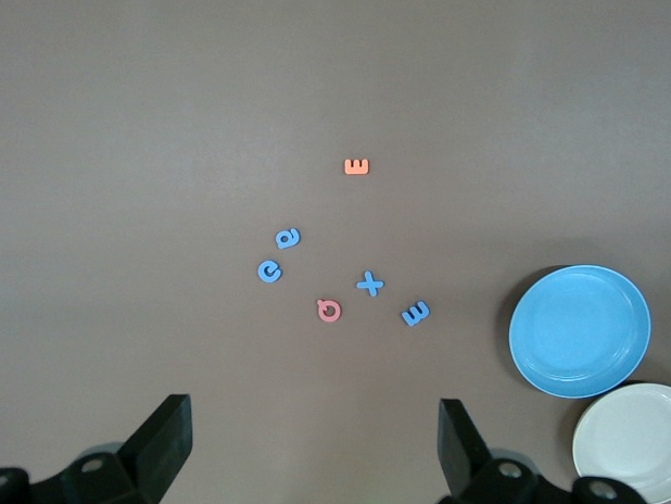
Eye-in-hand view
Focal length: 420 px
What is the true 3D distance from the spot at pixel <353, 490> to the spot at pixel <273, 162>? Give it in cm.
Straight-line distance, the spot at pixel <353, 490> to the spot at pixel <273, 162>: 52.9 centimetres.

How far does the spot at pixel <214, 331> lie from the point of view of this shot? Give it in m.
Seen from the camera, the spot at pixel <214, 331> lies at a depth of 0.642 metres.

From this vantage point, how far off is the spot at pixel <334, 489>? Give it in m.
In this image, the depth of the spot at pixel <334, 489> is roughly 0.669 metres.

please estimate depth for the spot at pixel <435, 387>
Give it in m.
The z-distance from the camera to the spot at pixel <435, 387> is 0.635 metres.

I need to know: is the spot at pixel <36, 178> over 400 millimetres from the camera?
Yes.

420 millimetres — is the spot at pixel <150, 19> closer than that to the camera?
No.

